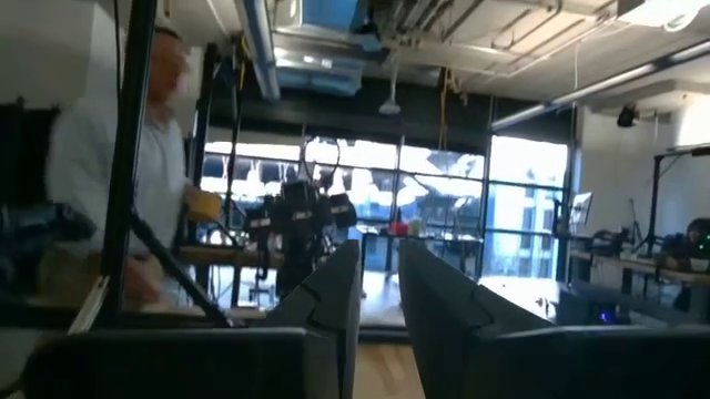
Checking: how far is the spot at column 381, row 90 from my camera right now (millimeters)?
4660mm
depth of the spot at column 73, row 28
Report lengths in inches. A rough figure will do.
90in
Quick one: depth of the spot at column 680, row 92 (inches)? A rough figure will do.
157in
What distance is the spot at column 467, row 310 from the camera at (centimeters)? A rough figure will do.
7cm
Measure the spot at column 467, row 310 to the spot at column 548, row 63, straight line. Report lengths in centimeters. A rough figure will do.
456cm
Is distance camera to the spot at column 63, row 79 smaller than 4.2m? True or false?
true
